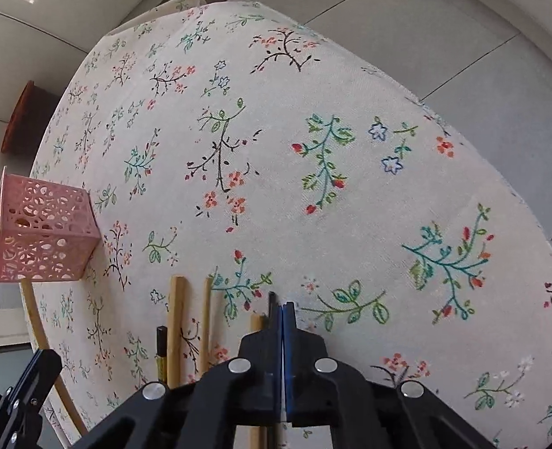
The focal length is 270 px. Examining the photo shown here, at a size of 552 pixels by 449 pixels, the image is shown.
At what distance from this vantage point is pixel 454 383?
0.311 feet

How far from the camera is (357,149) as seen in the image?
0.426 ft

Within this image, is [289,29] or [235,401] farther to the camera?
[289,29]

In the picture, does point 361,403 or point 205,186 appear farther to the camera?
point 205,186

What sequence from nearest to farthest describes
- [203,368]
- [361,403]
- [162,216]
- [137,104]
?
[361,403] < [203,368] < [162,216] < [137,104]

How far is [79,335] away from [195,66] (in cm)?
29.0

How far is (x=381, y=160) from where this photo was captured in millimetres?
124

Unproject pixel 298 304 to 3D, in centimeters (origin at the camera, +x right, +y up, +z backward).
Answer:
(1.1, -4.0, -13.3)

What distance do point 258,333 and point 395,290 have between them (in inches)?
2.56

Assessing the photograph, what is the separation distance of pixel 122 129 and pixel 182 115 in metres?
0.085

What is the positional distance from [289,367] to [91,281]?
0.755ft

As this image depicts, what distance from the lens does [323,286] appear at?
0.129 meters

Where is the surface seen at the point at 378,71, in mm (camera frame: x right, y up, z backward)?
(61, 94, -139)

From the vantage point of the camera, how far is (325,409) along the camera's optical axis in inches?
2.53

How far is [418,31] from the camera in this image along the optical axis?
1.201 feet

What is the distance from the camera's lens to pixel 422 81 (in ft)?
1.184

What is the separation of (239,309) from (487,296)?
0.130m

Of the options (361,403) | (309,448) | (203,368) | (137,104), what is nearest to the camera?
(361,403)

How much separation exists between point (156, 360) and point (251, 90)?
7.84 inches

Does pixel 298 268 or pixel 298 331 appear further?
pixel 298 268

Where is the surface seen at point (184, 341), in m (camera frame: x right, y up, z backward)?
(-0.060, -0.076, -0.160)

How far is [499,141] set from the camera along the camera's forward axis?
0.302m

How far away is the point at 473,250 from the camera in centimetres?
10.1
